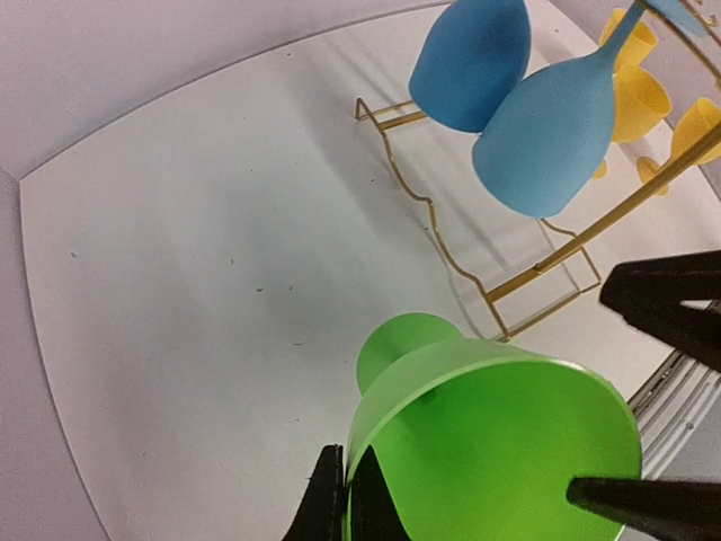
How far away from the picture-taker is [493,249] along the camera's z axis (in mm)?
438

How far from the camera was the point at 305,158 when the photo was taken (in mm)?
471

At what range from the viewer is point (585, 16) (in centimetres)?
61.4

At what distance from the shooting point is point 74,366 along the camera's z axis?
373mm

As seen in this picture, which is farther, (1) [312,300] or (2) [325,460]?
(1) [312,300]

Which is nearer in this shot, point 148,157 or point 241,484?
point 241,484

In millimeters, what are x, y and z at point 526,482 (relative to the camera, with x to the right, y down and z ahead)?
(63, 78, 111)

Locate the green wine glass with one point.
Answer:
[484, 440]

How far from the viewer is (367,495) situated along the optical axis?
0.068 metres

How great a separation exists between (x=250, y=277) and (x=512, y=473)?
351 millimetres

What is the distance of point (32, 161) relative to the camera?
46.0 centimetres

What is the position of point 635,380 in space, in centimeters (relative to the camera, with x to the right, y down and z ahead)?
(37.2, 15.2, 38.7)

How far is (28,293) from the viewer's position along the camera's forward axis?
1.318ft

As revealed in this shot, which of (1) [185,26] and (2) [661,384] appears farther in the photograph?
(1) [185,26]

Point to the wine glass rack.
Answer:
[541, 267]

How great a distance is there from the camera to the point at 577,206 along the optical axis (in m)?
0.463

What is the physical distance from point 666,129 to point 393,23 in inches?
22.09

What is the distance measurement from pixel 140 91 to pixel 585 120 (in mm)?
586

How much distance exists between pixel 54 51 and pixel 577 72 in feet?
1.879
